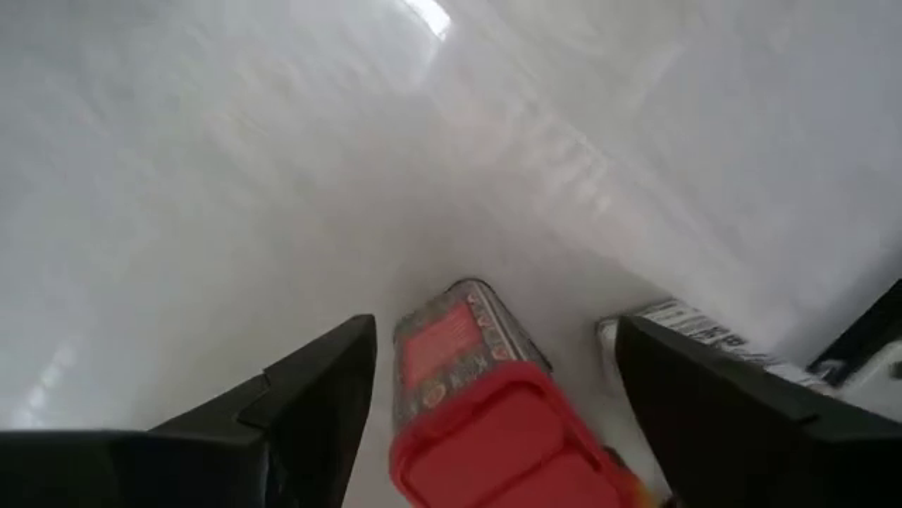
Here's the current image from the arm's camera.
[INFO] Hand cam up/down from the tool axis for the red flip lid at <479, 402>: down
